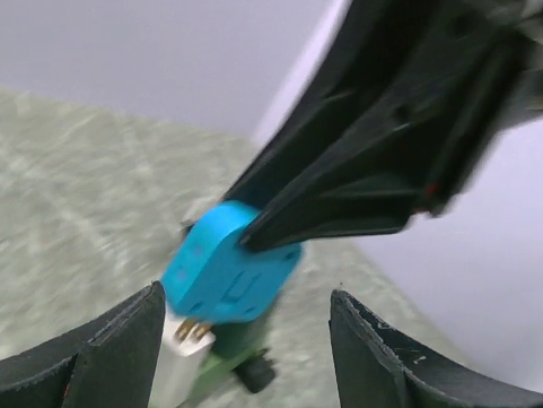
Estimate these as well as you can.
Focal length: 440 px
(1) In standard image coordinates, where y grows downward, which of the blue plug seen at <231, 270> or the white socket block seen at <178, 361> has the smaller y value? Return JSON.
Solution: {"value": "the blue plug"}
(2) Splitting the image down the middle and listing items per half, on which half's list, right or left, does the white socket block seen at <178, 361> not appear? Return JSON.
Solution: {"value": "right"}
